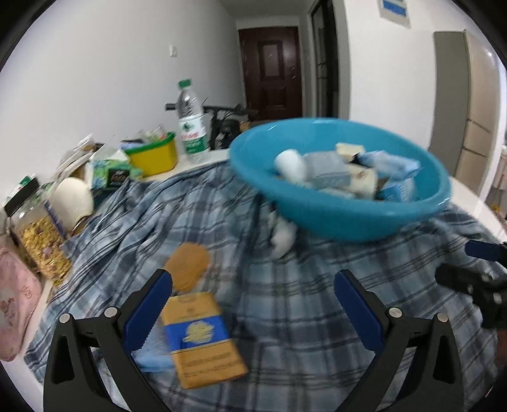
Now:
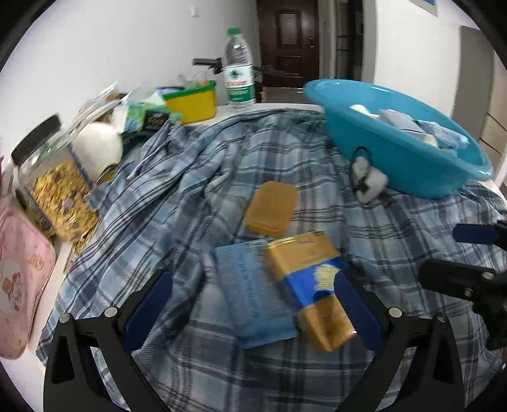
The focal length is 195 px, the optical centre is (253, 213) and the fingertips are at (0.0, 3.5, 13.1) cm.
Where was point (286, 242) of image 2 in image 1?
[173, 299]
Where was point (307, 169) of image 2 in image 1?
[219, 229]
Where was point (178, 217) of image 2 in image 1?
[116, 272]
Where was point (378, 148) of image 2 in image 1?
[285, 204]
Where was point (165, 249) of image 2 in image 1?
[108, 295]
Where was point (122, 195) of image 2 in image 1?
[86, 247]
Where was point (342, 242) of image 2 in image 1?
[232, 301]
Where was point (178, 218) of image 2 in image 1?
[116, 272]
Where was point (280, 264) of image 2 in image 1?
[163, 316]
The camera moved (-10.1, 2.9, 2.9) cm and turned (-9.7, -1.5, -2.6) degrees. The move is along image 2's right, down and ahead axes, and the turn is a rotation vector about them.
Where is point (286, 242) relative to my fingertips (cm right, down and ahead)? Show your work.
In image 1: (173, 299)
Lens distortion: too large to triangulate
Depth ≈ 14.7 cm
Right of the camera = (x − centre x) × depth / focal length = (286 − 253) × 14.7 / 195 = 2.5 cm
Down from the camera = (y − centre y) × depth / focal length = (242 − 213) × 14.7 / 195 = 2.2 cm
Offset = (right, down, depth) − fingertips = (2.5, 2.2, 14.7) − (0.0, 3.5, 13.1) = (2.5, -1.3, 1.6) cm
Between the fingers? no
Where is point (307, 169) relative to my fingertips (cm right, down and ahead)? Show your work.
In image 1: (219, 229)
Lens distortion: small
Corrected for the turn = (219, 229) rotated by (9.7, 1.5, 2.6) degrees = (224, 194)
Disparity in x = 224 − 307 = -83 px
Pixels from centre = 224 − 253 = -29 px
Depth = (focal length × move right − pixels from centre × move ahead) / disparity = (195 × (-10.1) − (-29) × 2.9) / (-83) = (-1969.5 − (-84.1)) / (-83) = -1885.4 / (-83) = 22.7 cm
Right of the camera ≈ 6.6 cm
Down from the camera ≈ -5.5 cm
Offset = (right, down, depth) − fingertips = (6.6, -5.5, 22.7) − (0.0, 3.5, 13.1) = (6.6, -9.0, 9.6) cm
Between the fingers? no
